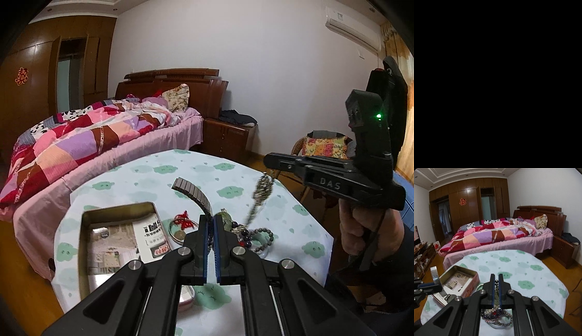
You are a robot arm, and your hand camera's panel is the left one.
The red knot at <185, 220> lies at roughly 0.311 m from the camera.
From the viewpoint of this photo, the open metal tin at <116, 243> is 0.232 m away.
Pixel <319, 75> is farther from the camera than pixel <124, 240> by 0.944 m.
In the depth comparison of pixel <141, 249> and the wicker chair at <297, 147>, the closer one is pixel <141, 249>.
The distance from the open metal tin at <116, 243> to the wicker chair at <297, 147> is 1.354 m.
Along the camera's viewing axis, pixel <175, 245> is 0.259 m out.
